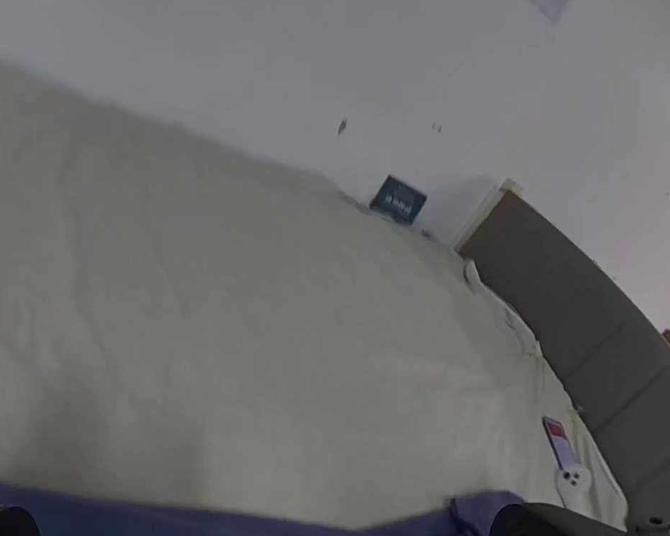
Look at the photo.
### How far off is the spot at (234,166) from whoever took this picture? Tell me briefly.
Approximately 88.8 centimetres.

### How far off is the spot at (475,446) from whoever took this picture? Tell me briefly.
Approximately 54.4 centimetres.

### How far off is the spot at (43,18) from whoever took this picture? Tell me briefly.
Approximately 75.7 centimetres.

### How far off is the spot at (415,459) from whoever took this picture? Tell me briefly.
Approximately 45.1 centimetres.

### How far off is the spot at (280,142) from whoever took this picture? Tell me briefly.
Approximately 114.9 centimetres.

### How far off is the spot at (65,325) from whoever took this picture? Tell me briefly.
Approximately 30.6 centimetres.

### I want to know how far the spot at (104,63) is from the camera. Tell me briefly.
Somewhere near 88.5 centimetres.

